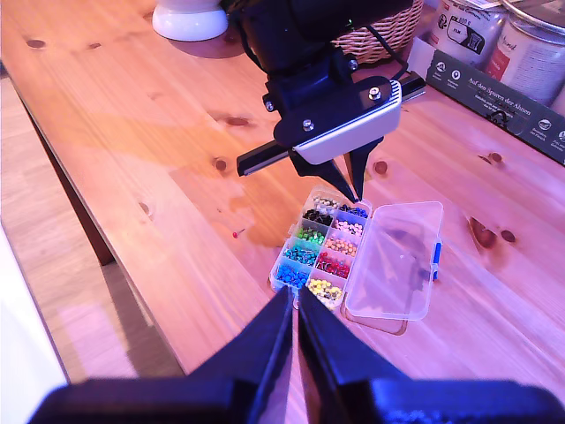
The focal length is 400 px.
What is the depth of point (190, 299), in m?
0.34
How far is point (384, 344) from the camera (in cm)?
32.3
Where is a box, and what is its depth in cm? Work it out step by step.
Location: (387, 283)
Opposite edges: (282, 247), (438, 268)
Span in pixels = sqrt((438 - 282)**2 + (268 - 247)**2) = 157 px
Real span ~ 13.4 cm
Depth = focal length * real span / span in pixels = 400 * 13.4 / 157 = 34.1 cm
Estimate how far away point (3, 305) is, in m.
0.31
